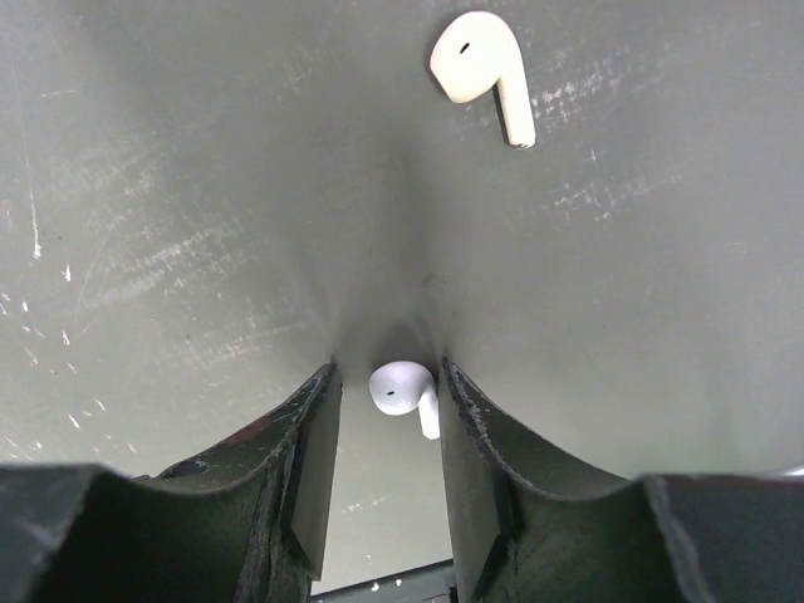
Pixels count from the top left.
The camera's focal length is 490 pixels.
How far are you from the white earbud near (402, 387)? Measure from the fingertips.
The separation between the fingertips and the white earbud near (402, 387) measures 6 mm.
